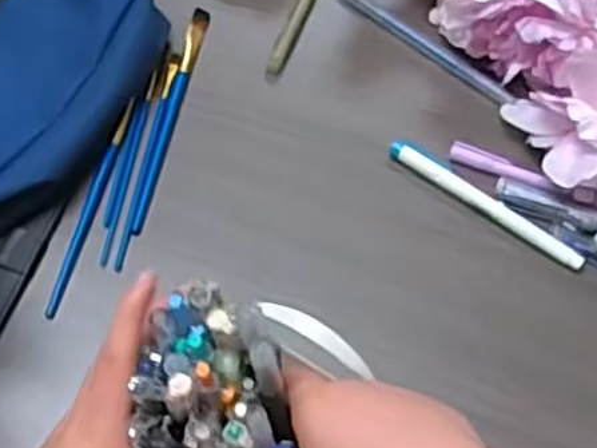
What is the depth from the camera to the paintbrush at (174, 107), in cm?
59.8
